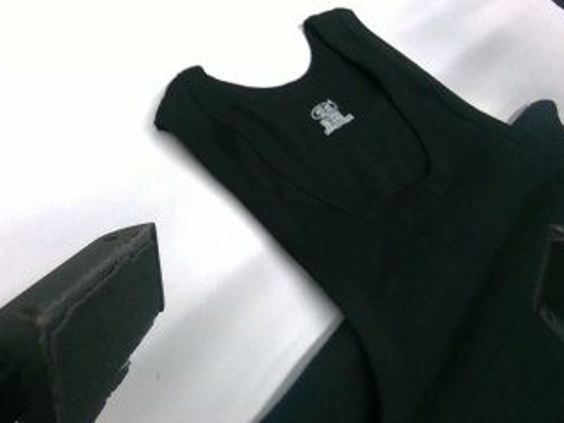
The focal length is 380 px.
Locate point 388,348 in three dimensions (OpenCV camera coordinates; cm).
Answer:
(5.8, 7.4, 20.2)

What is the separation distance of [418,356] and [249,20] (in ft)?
0.894

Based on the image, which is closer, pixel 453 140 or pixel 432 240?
pixel 432 240

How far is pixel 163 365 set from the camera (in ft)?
0.602

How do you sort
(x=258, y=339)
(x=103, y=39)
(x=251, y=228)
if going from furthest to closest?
(x=103, y=39) > (x=251, y=228) > (x=258, y=339)

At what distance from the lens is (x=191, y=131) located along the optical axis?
0.240 metres

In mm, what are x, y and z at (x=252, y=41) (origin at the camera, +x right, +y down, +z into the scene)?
(-22, -131, 296)

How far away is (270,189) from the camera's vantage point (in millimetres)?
234

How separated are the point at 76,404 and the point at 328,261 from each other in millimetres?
168

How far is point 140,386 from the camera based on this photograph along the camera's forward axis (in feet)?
0.583

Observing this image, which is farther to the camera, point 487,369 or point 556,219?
point 556,219

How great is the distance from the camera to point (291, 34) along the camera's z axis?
310mm

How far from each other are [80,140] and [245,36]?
0.480ft

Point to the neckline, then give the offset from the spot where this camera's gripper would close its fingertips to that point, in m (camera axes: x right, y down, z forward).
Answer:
(333, 115), offset (0.019, -0.077, 0.163)

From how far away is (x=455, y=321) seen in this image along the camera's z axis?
0.714 feet

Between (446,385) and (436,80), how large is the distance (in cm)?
23.7

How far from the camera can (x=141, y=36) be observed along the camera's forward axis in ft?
0.896

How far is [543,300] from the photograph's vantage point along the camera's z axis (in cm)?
8.5
